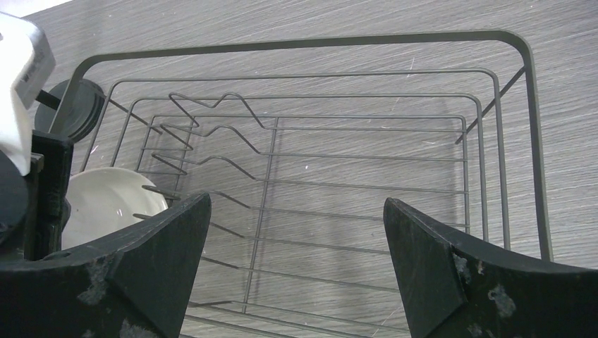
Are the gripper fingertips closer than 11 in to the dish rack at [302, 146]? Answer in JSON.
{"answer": true}
